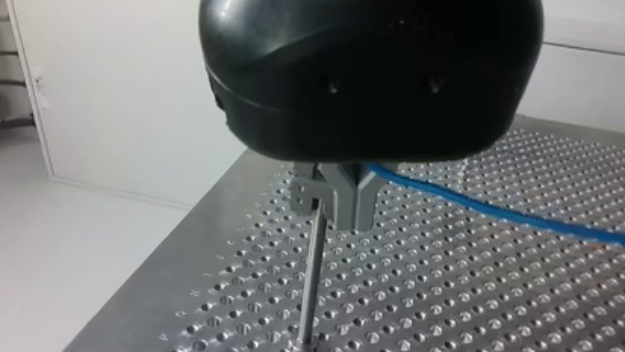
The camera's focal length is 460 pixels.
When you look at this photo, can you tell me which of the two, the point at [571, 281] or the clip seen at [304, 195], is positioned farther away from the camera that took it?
The point at [571, 281]
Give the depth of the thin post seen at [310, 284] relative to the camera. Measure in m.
0.257 metres
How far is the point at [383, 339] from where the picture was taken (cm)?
29.5 centimetres
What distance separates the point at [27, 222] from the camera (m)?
1.489 metres
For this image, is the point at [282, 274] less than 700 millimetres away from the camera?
Yes
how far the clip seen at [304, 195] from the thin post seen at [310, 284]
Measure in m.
0.062 metres
